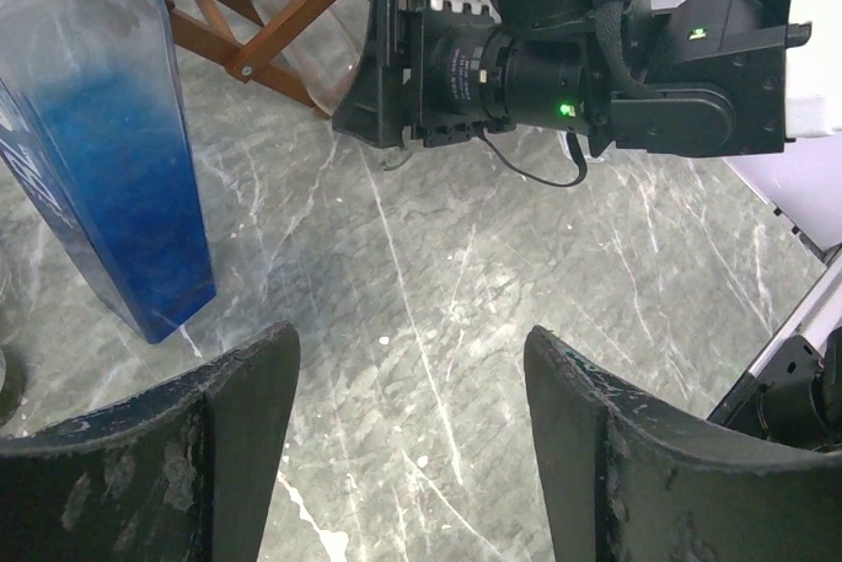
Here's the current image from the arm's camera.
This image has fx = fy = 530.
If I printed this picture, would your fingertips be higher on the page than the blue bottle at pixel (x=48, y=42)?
No.
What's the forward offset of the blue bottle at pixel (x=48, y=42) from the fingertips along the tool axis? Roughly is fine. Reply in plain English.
The axial distance from the jaws to the blue bottle at pixel (x=48, y=42) is 7 centimetres.
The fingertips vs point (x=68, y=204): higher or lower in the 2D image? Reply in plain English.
The fingertips are lower in the 2D image.
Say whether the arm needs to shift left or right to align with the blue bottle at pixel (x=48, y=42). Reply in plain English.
Aligning the TCP with the blue bottle at pixel (x=48, y=42) requires a shift to the left.
